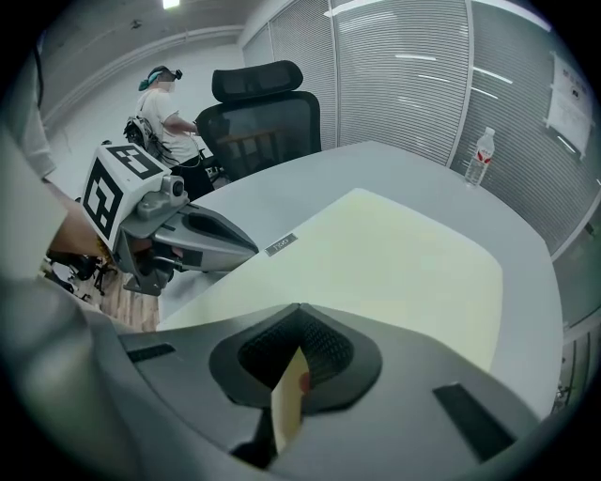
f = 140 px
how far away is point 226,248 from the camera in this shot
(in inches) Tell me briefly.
5.3 in or so.
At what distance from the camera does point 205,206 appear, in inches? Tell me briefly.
About 12.9 in from the camera.
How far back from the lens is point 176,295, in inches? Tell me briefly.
Looks like 6.7 in.
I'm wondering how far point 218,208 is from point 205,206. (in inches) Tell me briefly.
2.1 in
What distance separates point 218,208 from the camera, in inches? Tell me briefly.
12.4 in.
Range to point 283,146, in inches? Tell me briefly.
21.3 in.
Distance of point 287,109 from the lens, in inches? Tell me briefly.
About 18.4 in.
